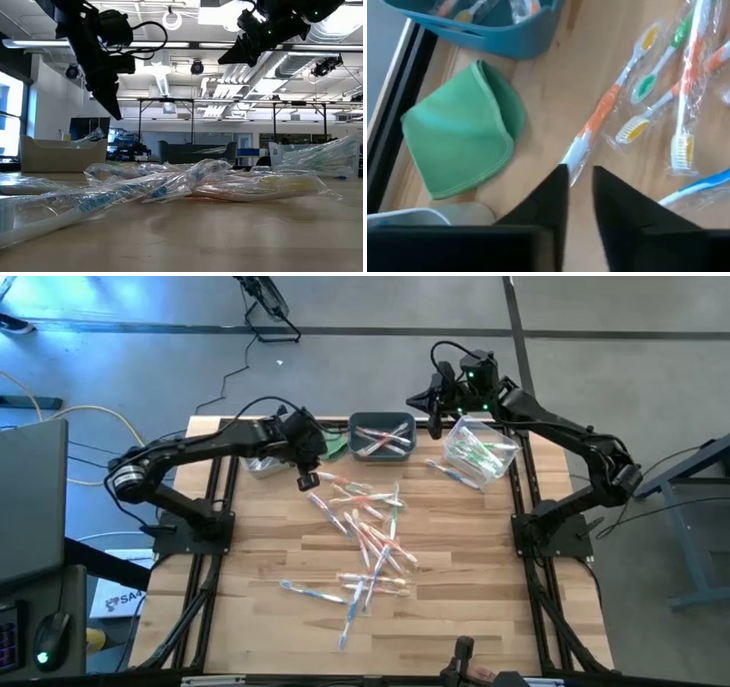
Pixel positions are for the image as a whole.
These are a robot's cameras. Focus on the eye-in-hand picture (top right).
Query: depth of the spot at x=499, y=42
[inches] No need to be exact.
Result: ~8 in.
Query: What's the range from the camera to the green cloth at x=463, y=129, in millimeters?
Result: ~230 mm.
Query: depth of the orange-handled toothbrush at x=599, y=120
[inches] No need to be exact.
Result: ~9 in.
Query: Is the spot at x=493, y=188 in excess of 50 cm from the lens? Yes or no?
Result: No.
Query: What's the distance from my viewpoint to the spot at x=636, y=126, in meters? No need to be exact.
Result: ~0.21 m.
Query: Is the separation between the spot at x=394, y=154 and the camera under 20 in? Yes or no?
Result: Yes.
